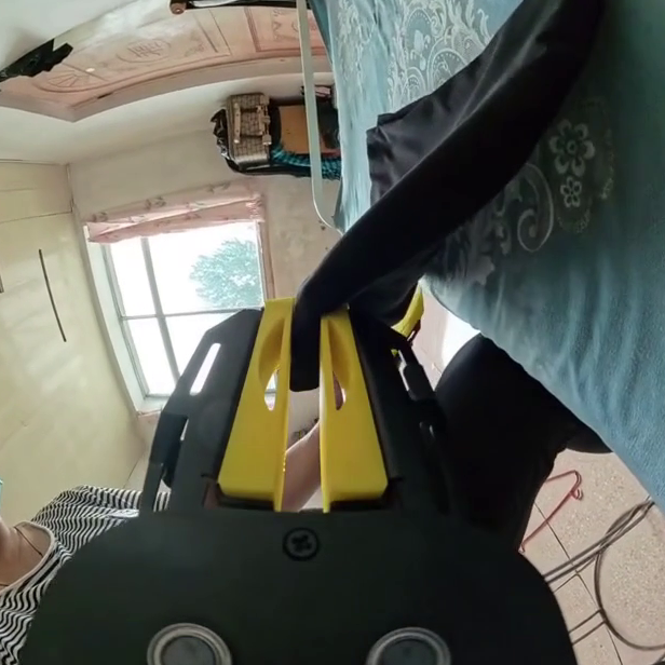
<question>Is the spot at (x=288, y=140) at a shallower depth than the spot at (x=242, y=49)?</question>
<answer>no</answer>
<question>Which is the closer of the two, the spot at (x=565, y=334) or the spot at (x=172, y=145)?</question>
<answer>the spot at (x=565, y=334)</answer>
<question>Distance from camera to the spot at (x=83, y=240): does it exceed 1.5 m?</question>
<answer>yes</answer>
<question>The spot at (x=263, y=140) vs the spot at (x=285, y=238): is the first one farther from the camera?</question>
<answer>no</answer>
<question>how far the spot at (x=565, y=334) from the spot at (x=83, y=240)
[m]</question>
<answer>4.89 m</answer>
